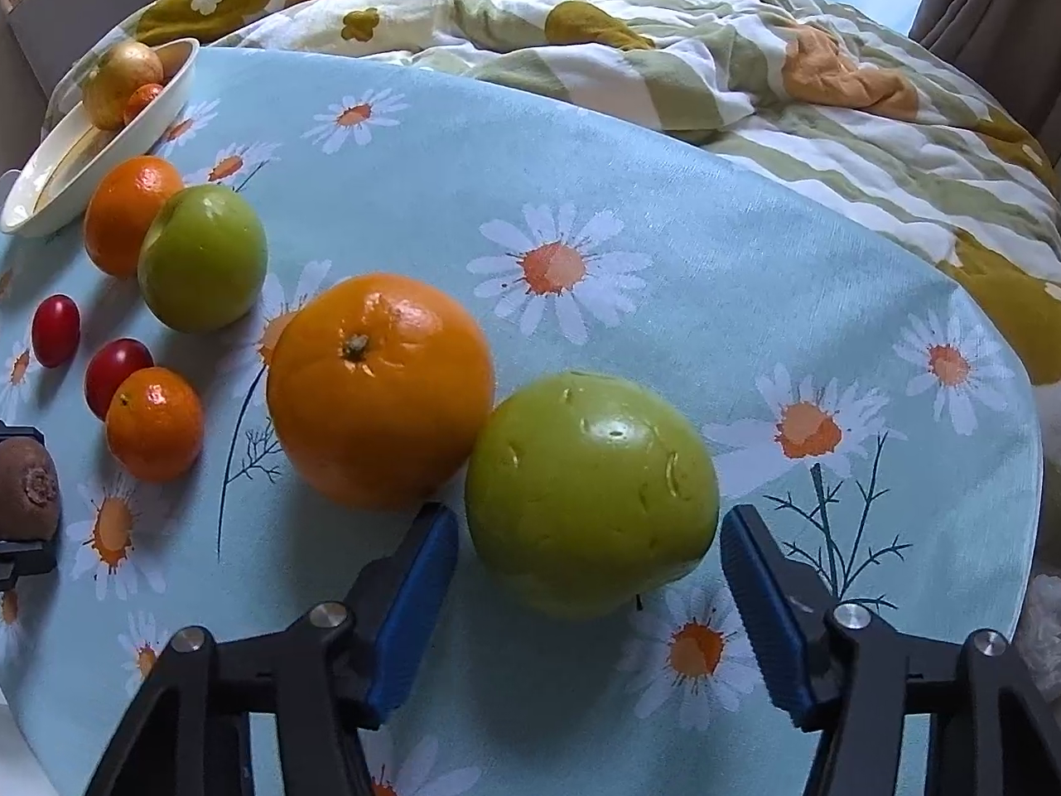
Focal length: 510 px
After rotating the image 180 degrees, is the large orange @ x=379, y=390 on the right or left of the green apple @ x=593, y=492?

Right

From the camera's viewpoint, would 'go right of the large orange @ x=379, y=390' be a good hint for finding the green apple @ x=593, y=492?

Yes

